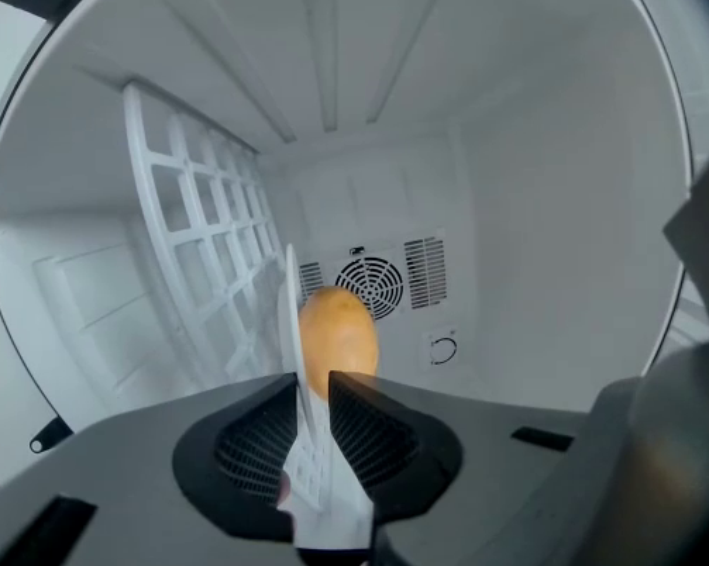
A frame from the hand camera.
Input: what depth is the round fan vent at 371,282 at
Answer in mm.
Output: The depth is 254 mm.
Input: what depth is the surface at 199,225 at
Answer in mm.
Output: The depth is 80 mm.
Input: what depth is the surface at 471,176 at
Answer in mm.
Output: The depth is 209 mm.
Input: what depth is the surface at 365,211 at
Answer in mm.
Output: The depth is 228 mm.
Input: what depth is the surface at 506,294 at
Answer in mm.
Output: The depth is 210 mm.
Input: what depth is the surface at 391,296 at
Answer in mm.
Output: The depth is 263 mm.
